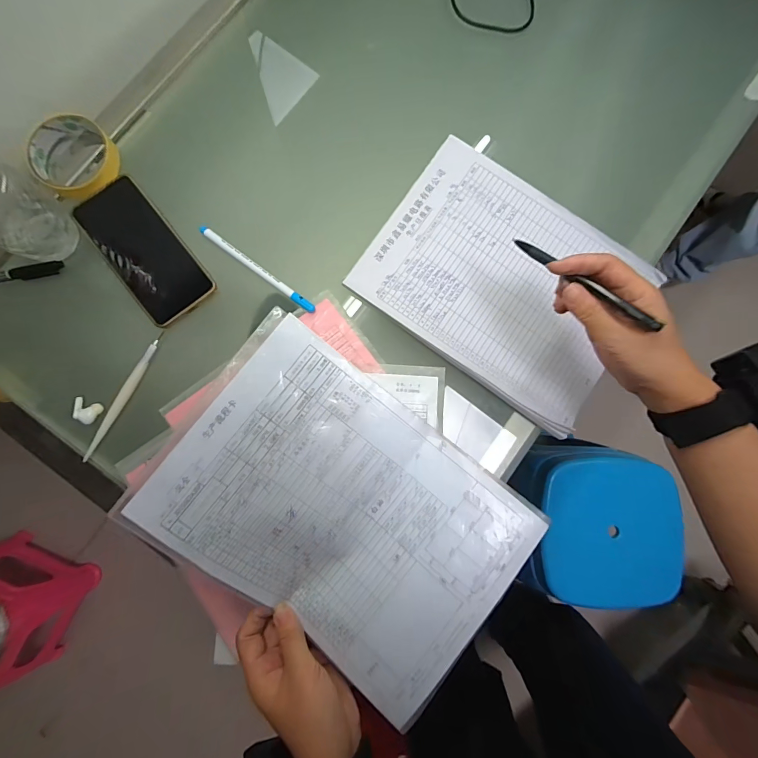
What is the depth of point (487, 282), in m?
0.403
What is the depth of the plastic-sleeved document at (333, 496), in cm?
32.3
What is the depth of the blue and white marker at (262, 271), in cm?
39.9
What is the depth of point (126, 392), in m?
0.381
